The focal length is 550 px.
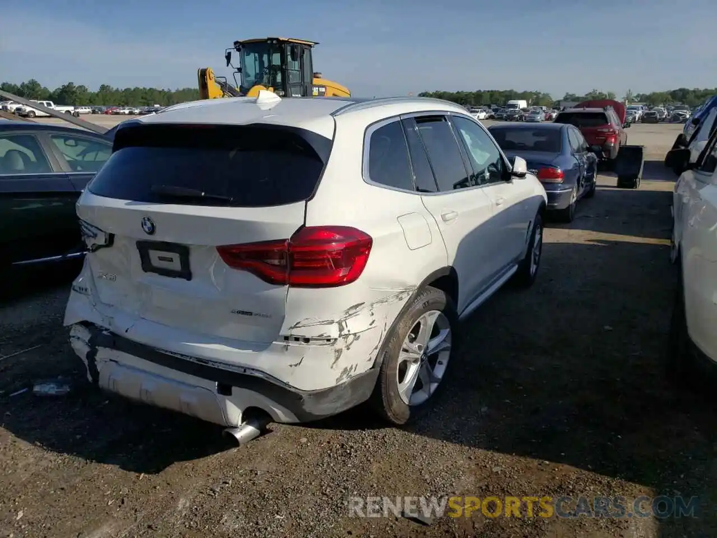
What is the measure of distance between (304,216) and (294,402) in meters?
0.84

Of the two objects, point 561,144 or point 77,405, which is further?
point 561,144

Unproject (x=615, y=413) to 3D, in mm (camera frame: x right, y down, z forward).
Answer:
(1572, 886, 3344)

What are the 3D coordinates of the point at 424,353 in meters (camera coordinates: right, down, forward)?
(0.40, 0.50, 3.27)

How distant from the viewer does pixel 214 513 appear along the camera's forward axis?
2559 mm

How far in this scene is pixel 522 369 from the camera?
3.94 meters

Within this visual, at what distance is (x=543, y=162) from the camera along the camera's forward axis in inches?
330

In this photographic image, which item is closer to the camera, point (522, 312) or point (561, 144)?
point (522, 312)

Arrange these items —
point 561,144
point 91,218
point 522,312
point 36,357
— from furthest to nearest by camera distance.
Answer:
1. point 561,144
2. point 522,312
3. point 36,357
4. point 91,218

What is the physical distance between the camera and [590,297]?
212 inches

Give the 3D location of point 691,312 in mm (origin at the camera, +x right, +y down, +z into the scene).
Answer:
(1899, 248, 3115)

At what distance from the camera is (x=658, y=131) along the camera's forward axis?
124 feet

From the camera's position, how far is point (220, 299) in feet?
8.14

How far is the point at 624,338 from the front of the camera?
445 cm

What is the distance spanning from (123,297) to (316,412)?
1168mm

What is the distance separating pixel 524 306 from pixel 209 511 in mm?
3525

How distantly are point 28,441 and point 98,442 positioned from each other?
1.32 feet

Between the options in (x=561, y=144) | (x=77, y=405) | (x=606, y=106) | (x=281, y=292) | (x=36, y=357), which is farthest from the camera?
(x=606, y=106)

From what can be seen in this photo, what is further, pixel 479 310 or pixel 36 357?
pixel 479 310

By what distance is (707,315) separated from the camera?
288 centimetres

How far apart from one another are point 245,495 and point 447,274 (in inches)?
65.7

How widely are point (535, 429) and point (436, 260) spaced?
3.78 ft

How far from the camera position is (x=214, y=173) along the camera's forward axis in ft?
8.52
